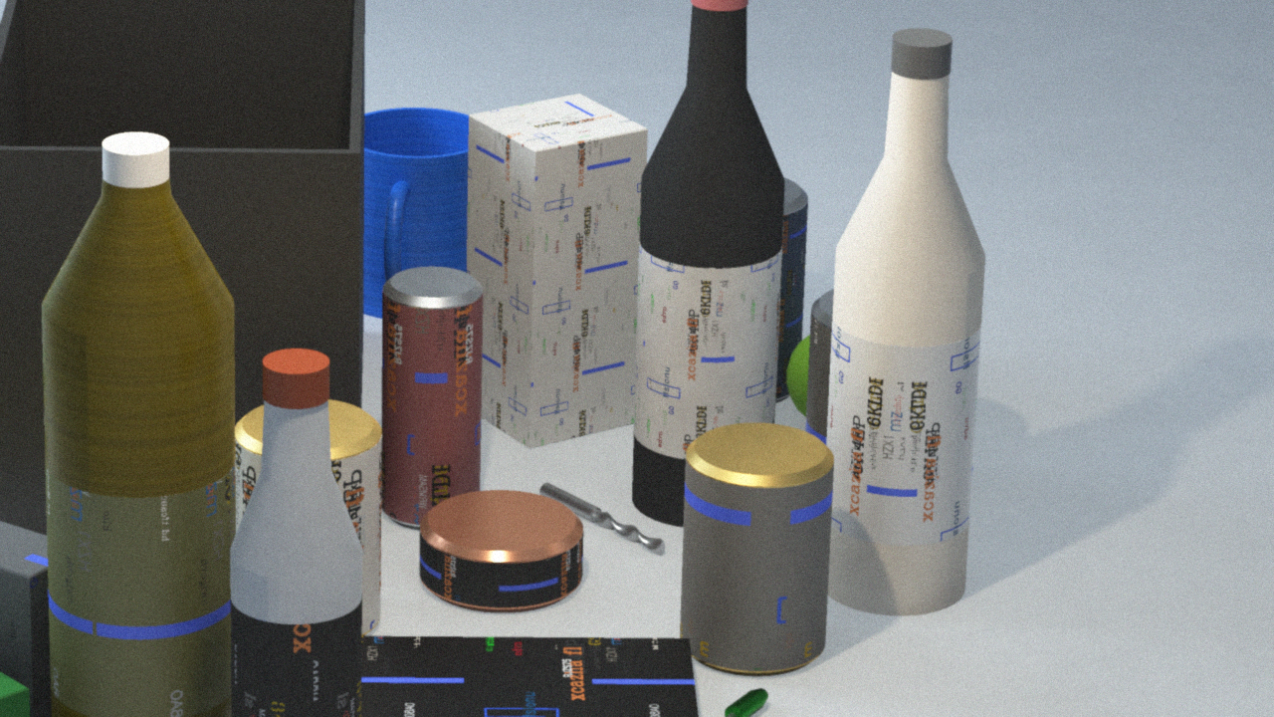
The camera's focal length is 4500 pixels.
Tell which is farther away: the box at x=556, y=265 or the surface at x=853, y=26.
surface at x=853, y=26
For the log: distance between the bottle at x=296, y=561 and the can at x=430, y=390? [feet]
1.2
Tell me the distance between the camera and the can at x=430, y=390. [feet]
7.8
The bottle at x=296, y=561 nearer to the lens than the surface at x=239, y=122? (yes/no)
yes
Check if the surface at x=837, y=458 is closer to camera than the surface at x=790, y=152. (yes/no)
yes
camera to the surface at x=270, y=598 distance pls
[feet]
6.6
Please report the distance between the lens and the surface at x=862, y=463. [feet]
7.5
i need the depth for the surface at x=757, y=542
[feet]
7.3
